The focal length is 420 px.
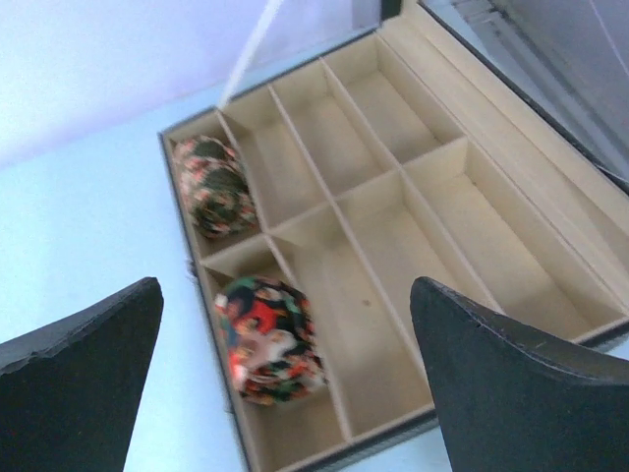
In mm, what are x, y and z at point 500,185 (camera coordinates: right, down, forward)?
(135, -37, 318)

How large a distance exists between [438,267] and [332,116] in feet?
0.630

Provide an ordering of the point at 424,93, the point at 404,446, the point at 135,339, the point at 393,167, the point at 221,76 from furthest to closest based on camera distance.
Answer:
the point at 221,76, the point at 424,93, the point at 393,167, the point at 404,446, the point at 135,339

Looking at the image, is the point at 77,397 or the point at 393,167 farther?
the point at 393,167

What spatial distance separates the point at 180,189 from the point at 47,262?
0.635 feet

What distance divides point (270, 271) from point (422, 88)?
0.205m

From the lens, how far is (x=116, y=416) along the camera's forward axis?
108 mm

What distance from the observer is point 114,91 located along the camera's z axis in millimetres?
503

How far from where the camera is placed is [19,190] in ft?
1.654

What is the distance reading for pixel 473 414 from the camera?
0.103 m

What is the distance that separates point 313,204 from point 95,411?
301mm

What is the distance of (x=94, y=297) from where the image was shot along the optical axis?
397 mm

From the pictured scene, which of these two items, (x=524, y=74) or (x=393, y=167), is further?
(x=524, y=74)

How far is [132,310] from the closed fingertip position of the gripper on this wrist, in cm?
5.1

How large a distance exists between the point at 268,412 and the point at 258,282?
9.4 centimetres

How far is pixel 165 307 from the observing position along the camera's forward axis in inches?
14.75

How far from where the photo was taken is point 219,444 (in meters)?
0.306

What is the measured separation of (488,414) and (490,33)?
0.468 m

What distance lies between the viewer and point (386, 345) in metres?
0.312

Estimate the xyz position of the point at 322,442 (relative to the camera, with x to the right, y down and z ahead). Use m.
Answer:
(0.005, 0.142, 0.289)

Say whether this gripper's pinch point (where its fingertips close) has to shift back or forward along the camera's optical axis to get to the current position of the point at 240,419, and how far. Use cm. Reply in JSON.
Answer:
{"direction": "forward", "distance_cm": 11.6}

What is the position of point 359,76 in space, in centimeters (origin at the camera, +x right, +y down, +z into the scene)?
(4.6, -16.6, 44.4)

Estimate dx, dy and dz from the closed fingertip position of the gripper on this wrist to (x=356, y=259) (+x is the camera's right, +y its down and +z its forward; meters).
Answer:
(0.045, 0.001, 0.202)

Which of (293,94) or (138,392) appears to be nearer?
(138,392)

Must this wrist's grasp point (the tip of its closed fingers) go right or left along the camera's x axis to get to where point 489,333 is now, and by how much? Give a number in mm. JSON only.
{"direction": "right", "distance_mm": 49}

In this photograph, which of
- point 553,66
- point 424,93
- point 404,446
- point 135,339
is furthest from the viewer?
point 553,66

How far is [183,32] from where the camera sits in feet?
1.543
